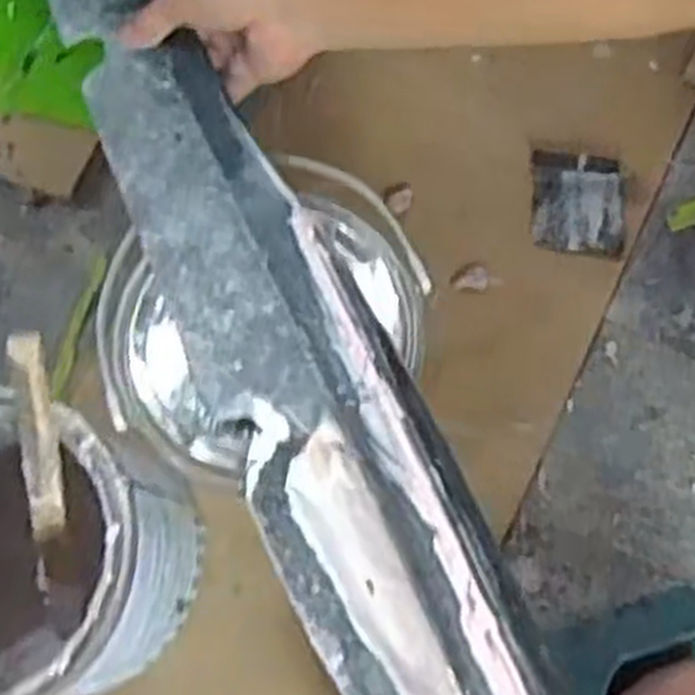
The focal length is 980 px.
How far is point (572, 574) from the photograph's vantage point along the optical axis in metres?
0.691

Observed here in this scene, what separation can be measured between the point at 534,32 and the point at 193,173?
22.1 centimetres

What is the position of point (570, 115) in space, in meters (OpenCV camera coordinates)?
(0.175, -0.181, 0.739)

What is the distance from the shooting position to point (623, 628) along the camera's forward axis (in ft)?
2.038

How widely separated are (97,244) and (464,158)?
29.2 centimetres

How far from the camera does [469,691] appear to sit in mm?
434

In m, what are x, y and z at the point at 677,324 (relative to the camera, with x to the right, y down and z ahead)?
(0.248, -0.017, 0.722)

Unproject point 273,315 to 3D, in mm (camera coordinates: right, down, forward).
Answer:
(-38, -18, 515)

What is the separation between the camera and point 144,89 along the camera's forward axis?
560 mm

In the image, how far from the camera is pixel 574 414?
717mm

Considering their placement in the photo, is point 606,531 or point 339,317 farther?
point 606,531

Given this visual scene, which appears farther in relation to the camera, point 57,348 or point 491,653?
point 57,348

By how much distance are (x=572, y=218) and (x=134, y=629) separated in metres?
0.413

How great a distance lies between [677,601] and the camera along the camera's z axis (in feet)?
2.066

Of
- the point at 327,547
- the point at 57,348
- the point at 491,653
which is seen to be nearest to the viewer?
the point at 491,653

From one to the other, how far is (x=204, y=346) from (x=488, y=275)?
29.1 centimetres

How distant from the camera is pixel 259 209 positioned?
511 mm

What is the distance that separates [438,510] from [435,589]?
0.107 feet

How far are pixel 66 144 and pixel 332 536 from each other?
16.31 inches

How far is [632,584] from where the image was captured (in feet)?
2.260

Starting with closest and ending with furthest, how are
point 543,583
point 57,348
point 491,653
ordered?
point 491,653 → point 543,583 → point 57,348

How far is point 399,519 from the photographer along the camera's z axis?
455 millimetres

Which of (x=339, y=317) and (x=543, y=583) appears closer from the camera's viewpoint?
(x=339, y=317)
